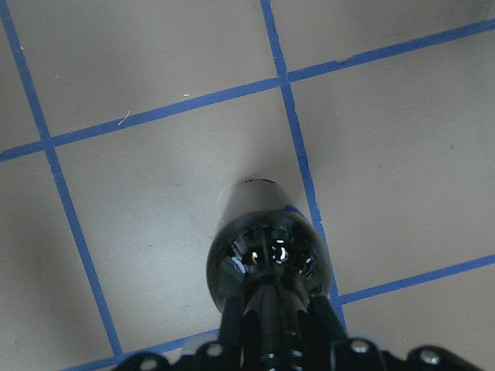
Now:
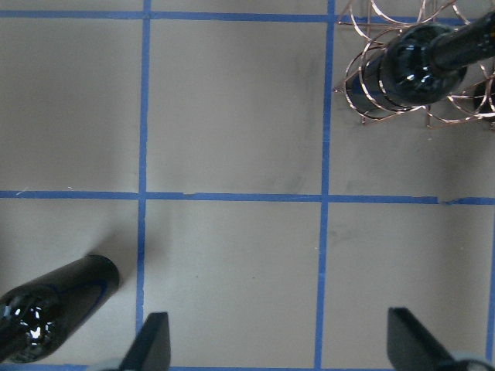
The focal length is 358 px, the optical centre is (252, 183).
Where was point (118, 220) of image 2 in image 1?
[262, 122]
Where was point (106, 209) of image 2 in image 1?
[242, 112]
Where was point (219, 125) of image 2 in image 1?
out of view
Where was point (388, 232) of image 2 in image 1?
out of view
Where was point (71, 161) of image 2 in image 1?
[178, 59]
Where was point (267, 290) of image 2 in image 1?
[474, 158]
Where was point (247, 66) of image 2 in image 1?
out of view
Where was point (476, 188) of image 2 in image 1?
out of view
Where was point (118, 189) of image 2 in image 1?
[251, 80]
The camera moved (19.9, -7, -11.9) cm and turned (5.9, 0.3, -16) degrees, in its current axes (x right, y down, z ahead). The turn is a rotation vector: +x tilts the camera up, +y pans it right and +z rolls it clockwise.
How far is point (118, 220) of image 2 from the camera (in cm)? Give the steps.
Same point in image 1: (262, 122)
Lens distortion: small
Without the rotation = (262, 122) rotated by (-5.9, -0.3, 16) degrees = (271, 164)
Shift in x = 271 − 118 = 153 px
Pixels from centre = 271 − 252 = 19 px
Depth = (focal length × move right − pixels from centre × move ahead) / shift = (358 × 19.9 − 19 × (-11.9)) / 153 = (7124.2 − (-226.1)) / 153 = 7350.3 / 153 = 48.0 cm
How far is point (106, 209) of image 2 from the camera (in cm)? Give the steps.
Same point in image 1: (242, 112)
Lens distortion: small
Without the rotation = (242, 112) rotated by (-5.9, -0.3, 16) degrees = (255, 149)
Shift in x = 255 − 106 = 149 px
Pixels from centre = 255 − 252 = 3 px
Depth = (focal length × move right − pixels from centre × move ahead) / shift = (358 × 19.9 − 3 × (-11.9)) / 149 = (7124.2 − (-35.7)) / 149 = 7159.9 / 149 = 48.1 cm
